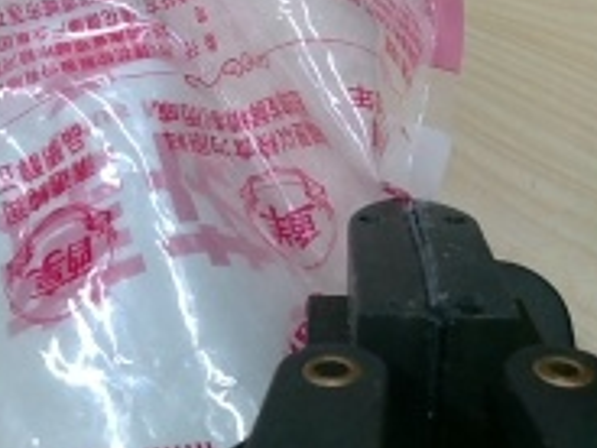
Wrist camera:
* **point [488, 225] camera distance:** 261mm
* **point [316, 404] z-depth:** 69mm
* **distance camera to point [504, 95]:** 296mm
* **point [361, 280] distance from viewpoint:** 90mm
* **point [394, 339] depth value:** 83mm
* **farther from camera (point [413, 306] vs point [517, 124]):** point [517, 124]
